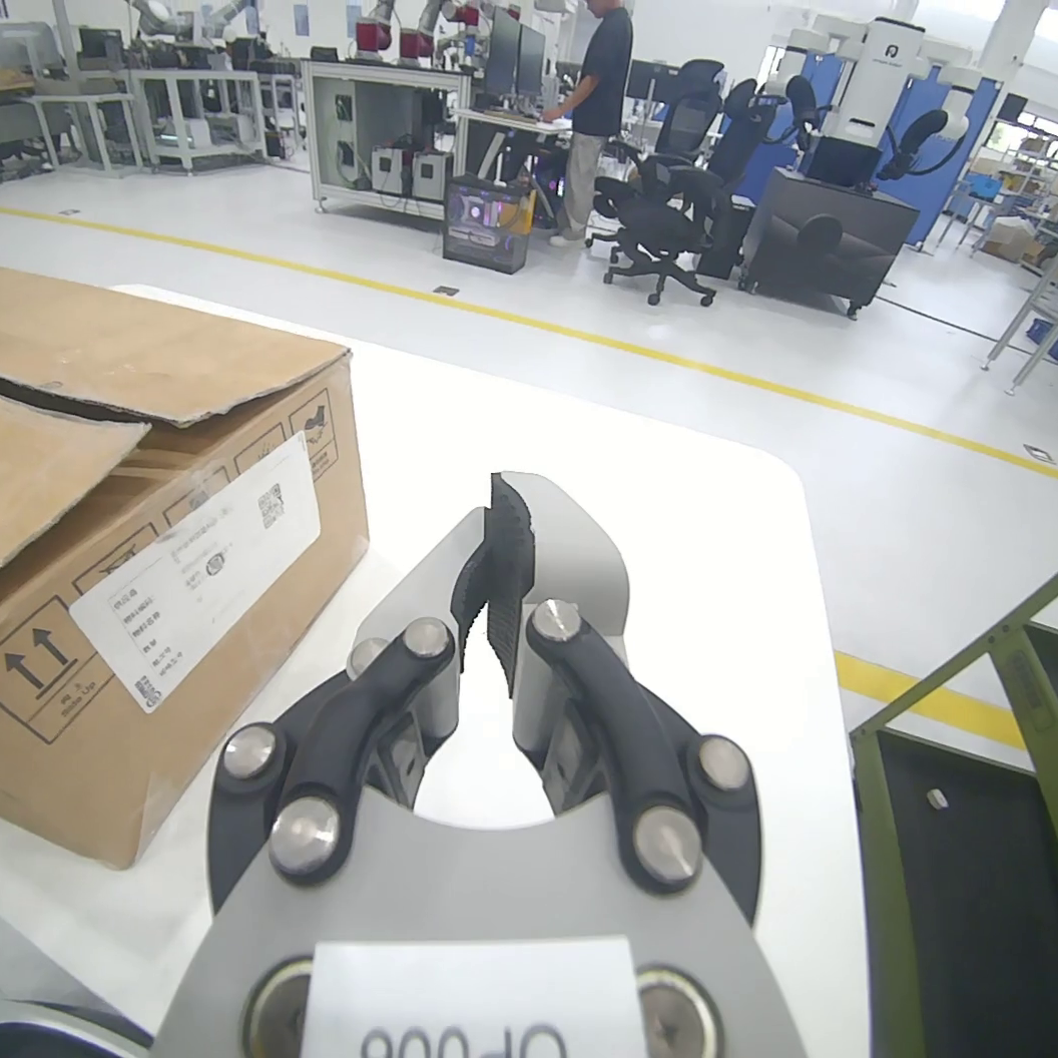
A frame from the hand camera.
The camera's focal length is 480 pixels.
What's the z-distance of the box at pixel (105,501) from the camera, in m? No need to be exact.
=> That's 0.17 metres.
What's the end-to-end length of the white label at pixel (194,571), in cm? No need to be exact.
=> Around 12 centimetres long.
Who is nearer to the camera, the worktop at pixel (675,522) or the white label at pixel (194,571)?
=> The white label is in front.
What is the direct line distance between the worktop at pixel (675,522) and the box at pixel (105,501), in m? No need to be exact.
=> Best guess: 0.42 metres.
